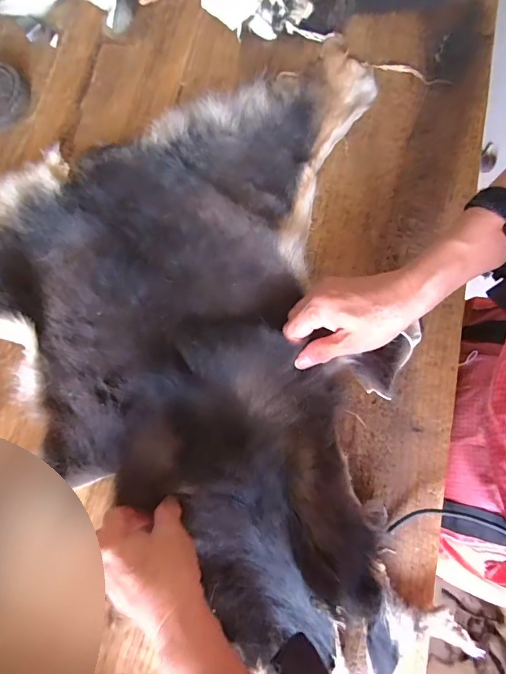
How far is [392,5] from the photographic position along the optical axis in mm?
503

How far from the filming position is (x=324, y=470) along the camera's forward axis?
1.202ft

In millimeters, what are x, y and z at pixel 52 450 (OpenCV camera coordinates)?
(-197, 112, 399)

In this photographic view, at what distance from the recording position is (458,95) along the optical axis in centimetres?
47.2

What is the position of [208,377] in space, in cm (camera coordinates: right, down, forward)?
(-4.4, 4.0, 40.0)

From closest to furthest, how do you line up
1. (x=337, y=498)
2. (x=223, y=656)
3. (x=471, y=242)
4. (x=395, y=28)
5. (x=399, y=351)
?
(x=223, y=656) < (x=471, y=242) < (x=337, y=498) < (x=399, y=351) < (x=395, y=28)

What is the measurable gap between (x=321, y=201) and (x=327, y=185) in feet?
0.067

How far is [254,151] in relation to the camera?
0.469m

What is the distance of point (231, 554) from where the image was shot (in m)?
0.371

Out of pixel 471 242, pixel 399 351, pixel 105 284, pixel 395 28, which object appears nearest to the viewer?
pixel 471 242

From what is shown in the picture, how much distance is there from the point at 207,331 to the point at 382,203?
0.812 ft

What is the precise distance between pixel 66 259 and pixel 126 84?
0.819 feet

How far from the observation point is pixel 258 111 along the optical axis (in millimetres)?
468

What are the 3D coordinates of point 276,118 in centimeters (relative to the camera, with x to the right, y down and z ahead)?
(2.7, -25.7, 47.2)

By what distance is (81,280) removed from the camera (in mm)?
446

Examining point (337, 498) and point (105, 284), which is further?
point (105, 284)

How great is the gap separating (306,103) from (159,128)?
176 mm

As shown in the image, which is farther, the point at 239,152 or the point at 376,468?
the point at 239,152

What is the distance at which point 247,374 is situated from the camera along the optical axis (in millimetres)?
395

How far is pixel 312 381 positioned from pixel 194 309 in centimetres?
14.7

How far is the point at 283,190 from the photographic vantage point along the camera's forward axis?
45.6 cm

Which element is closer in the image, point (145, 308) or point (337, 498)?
point (337, 498)

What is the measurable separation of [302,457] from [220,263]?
0.221 metres
